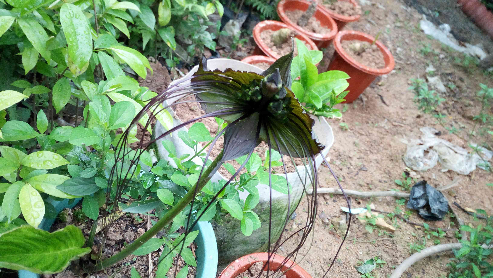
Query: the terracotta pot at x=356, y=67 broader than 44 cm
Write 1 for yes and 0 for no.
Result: 0
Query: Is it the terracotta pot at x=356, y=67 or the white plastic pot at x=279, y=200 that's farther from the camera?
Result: the terracotta pot
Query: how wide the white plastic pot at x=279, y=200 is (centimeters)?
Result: around 32.3 cm
